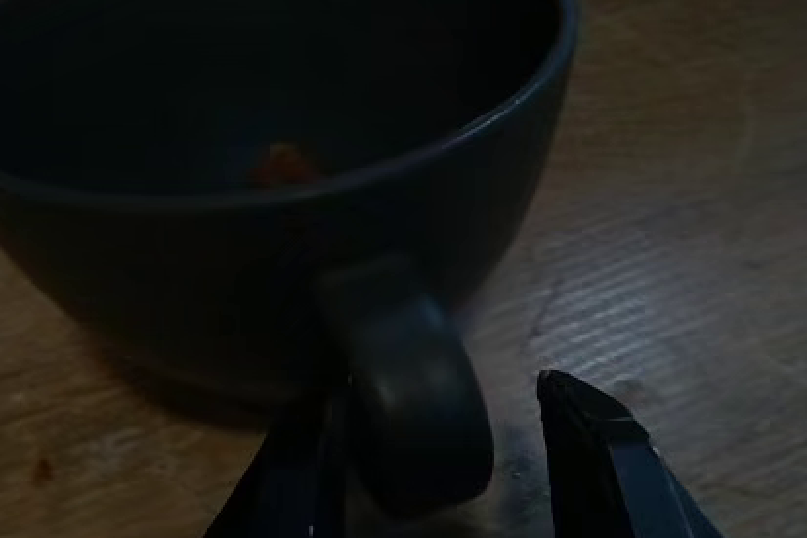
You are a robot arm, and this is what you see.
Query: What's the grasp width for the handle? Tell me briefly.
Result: I'd put it at 0.015 metres.
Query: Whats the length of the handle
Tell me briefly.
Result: My estimate is 0.031 metres.
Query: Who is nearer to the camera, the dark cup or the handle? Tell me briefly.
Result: It's the handle.
